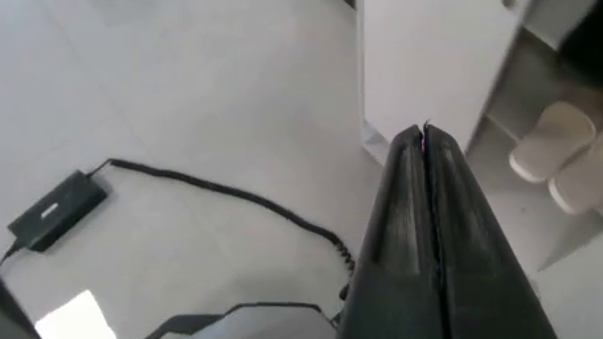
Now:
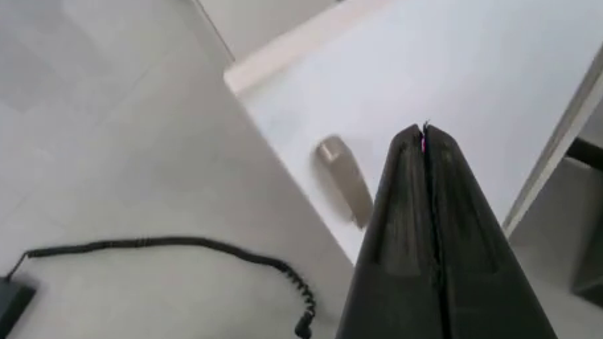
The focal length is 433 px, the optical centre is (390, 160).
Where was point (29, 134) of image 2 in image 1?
[137, 55]
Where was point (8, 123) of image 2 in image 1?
[121, 40]
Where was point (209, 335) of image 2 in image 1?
[248, 284]
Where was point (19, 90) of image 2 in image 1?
[138, 14]
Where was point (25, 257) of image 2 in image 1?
[107, 163]
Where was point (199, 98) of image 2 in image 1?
[295, 71]
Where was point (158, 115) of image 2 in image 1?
[254, 75]
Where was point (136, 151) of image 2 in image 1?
[227, 101]
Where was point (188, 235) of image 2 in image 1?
[253, 189]
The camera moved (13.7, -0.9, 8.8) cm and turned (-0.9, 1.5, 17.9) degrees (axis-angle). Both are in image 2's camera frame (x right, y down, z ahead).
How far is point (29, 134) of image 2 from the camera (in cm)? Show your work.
Match in image 1: (137, 55)
Lens distortion: small
Without the rotation = (137, 55) rotated by (0.9, -1.5, -17.9) degrees = (99, 132)
Disparity in x = 99 − 29 = 70 px
Pixels from centre = 99 − 390 = -291 px
Depth = (focal length × move right − pixels from centre × move ahead) / disparity = (433 × 13.7 − (-291) × 8.8) / 70 = (5932.1 − (-2560.8)) / 70 = 8492.9 / 70 = 121.3 cm
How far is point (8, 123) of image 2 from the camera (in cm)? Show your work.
Match in image 1: (121, 40)
Lens distortion: small
Without the rotation = (121, 40) rotated by (0.9, -1.5, -17.9) degrees = (79, 123)
Disparity in x = 79 − 8 = 71 px
Pixels from centre = 79 − 390 = -311 px
Depth = (focal length × move right − pixels from centre × move ahead) / disparity = (433 × 13.7 − (-311) × 8.8) / 71 = (5932.1 − (-2736.8)) / 71 = 8668.9 / 71 = 122.1 cm
